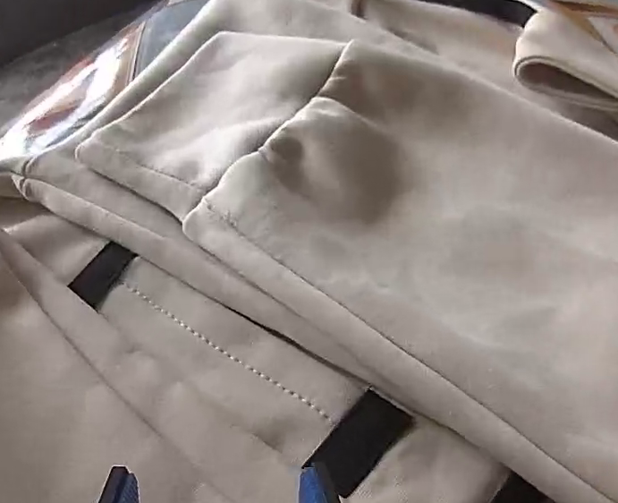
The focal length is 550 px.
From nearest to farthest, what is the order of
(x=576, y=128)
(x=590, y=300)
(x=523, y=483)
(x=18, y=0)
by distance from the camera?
1. (x=523, y=483)
2. (x=590, y=300)
3. (x=576, y=128)
4. (x=18, y=0)

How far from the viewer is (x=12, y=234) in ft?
0.68

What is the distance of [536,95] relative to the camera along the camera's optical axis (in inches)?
10.04

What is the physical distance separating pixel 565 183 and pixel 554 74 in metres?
0.07

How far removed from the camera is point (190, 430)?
0.16m

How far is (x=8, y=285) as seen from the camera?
192 mm

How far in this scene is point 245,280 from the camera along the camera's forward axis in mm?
178

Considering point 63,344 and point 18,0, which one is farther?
point 18,0

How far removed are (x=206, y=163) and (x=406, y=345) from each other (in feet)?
0.32

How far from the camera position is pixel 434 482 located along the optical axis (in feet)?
0.48

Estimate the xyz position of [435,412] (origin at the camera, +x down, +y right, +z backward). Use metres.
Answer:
(0.045, 0.038, -0.153)

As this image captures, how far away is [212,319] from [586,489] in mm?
129

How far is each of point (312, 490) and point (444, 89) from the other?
0.611ft

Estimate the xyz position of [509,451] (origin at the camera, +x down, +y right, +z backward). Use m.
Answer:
(0.053, 0.058, -0.141)

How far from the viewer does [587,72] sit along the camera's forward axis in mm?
228

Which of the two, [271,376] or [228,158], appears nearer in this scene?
[271,376]

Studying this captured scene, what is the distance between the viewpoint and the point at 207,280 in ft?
0.60

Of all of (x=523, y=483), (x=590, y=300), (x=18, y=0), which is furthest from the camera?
(x=18, y=0)

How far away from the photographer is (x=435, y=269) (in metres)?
0.19

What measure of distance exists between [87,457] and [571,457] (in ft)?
0.48

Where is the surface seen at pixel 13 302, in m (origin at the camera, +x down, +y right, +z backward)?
(0.017, -0.112, -0.188)

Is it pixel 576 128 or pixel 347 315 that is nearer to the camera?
pixel 347 315

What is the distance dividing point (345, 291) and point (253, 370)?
0.04m
